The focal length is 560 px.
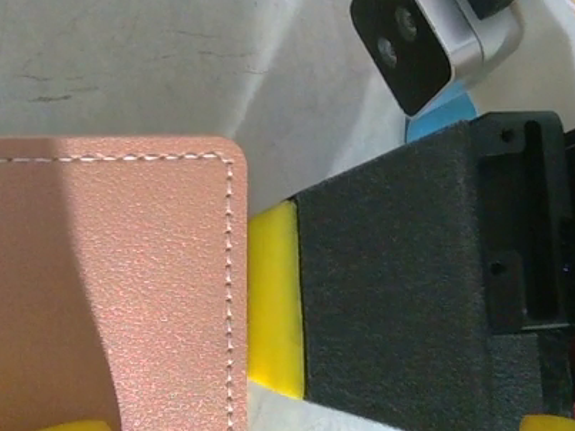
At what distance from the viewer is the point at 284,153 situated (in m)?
0.197

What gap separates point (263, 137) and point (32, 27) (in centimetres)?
8.1

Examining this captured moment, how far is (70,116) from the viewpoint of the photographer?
0.426 feet

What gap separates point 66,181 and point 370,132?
180mm

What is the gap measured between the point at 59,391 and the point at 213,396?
0.082 ft

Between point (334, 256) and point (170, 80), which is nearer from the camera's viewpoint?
point (334, 256)

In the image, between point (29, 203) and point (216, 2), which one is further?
point (216, 2)

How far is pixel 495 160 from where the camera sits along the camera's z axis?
110 mm

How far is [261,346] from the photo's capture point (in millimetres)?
99

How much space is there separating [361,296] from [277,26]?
0.123 m

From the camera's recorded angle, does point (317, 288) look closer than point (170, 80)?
Yes

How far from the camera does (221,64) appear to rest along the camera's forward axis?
170 mm

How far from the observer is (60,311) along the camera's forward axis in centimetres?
8.6

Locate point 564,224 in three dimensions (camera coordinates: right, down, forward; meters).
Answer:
(0.054, 0.002, 0.107)

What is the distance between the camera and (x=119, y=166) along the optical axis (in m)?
0.088

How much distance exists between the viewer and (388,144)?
26.3 centimetres

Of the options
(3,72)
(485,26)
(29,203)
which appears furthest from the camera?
(485,26)

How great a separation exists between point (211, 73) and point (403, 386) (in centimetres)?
10.9

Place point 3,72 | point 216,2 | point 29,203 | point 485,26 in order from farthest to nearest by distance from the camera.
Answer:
1. point 216,2
2. point 485,26
3. point 3,72
4. point 29,203

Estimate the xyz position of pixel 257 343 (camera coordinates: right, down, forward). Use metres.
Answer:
(-0.005, 0.023, 0.099)

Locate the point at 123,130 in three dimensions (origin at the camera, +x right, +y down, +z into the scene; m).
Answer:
(-0.041, -0.021, 0.142)

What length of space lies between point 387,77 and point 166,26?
0.220 ft

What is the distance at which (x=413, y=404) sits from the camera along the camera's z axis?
0.096 m
